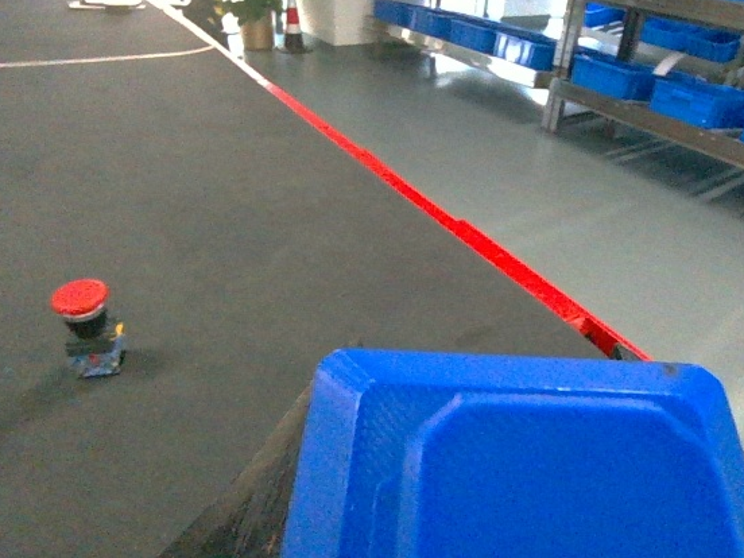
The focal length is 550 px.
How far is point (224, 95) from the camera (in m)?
1.09
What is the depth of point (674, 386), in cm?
6.9
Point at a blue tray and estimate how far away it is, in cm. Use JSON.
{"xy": [437, 456], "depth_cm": 6.4}
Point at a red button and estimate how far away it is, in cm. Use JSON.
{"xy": [77, 298], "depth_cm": 41.3}
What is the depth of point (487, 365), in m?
0.07
